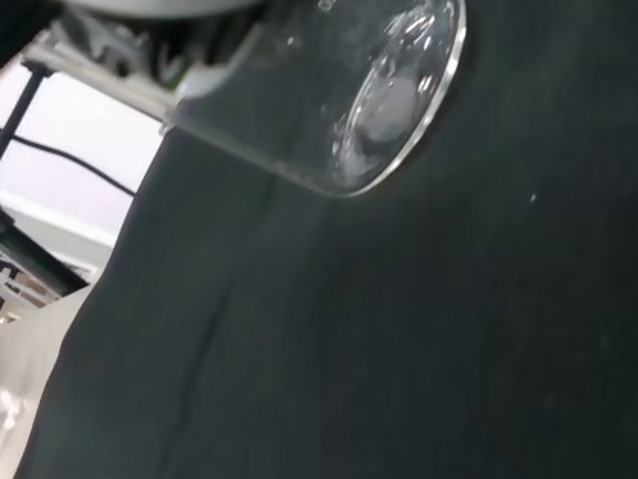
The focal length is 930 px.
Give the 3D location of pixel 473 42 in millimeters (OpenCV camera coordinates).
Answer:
(35, -45, 208)

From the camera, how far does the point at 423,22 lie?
0.231m

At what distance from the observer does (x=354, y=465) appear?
0.586ft

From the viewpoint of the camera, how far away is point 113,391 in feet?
1.225

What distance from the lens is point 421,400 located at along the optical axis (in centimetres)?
16.6

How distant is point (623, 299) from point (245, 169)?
225mm

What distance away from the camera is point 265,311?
0.846 feet

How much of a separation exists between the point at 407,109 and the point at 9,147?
524 millimetres

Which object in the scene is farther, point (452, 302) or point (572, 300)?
point (452, 302)

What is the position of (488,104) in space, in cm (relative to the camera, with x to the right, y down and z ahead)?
(3.5, -2.8, 18.8)

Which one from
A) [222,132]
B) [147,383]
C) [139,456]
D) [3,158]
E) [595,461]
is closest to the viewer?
[595,461]

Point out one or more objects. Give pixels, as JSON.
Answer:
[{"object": "beaker", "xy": [332, 98]}]

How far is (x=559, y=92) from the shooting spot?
0.543 feet

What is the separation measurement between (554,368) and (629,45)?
5.6 centimetres

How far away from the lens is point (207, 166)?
0.398 m

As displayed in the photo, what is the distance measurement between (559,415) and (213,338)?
0.557ft

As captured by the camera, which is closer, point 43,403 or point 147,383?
point 147,383

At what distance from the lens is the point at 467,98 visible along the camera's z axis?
19.9cm
